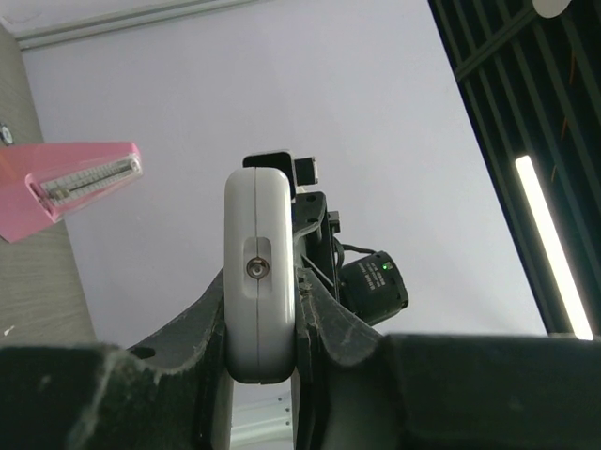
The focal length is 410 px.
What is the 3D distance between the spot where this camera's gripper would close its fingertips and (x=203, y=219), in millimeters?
720

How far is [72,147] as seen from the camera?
1.743ft

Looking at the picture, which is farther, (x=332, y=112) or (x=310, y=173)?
(x=332, y=112)

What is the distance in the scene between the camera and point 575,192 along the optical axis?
2096 mm

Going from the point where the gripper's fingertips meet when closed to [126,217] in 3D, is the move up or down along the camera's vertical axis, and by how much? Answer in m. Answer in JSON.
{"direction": "up", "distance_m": 0.033}

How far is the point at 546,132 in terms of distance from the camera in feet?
6.952

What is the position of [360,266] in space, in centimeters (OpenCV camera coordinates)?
(5.2, 3.7, 36.3)

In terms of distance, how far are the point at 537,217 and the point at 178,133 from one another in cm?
213.1

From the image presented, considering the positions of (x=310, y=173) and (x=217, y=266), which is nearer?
(x=310, y=173)

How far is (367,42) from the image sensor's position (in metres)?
0.958

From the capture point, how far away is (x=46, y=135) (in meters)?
0.795

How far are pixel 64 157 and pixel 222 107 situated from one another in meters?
0.424

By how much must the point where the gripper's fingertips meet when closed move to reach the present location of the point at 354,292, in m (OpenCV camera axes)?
(0.058, 0.038, 0.199)

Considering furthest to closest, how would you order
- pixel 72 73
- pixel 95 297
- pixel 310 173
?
pixel 72 73
pixel 95 297
pixel 310 173

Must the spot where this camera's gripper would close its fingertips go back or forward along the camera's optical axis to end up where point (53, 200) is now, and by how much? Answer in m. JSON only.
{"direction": "forward", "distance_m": 0.372}

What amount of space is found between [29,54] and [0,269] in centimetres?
56.2

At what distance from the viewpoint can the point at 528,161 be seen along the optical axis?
7.475 ft

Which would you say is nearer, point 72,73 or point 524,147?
point 72,73

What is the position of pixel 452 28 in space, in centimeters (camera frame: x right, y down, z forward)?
(95.0, -123.9, 260.0)

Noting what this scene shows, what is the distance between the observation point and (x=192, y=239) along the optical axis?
2.729 feet

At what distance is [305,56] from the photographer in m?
0.930

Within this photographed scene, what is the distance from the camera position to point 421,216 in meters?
0.929

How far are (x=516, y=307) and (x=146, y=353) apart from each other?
1021 millimetres

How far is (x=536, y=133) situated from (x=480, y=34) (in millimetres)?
663

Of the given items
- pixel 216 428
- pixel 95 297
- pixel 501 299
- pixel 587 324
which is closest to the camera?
pixel 216 428

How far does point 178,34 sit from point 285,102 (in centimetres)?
28.0

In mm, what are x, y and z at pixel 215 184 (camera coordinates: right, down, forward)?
(-182, -87, 856)
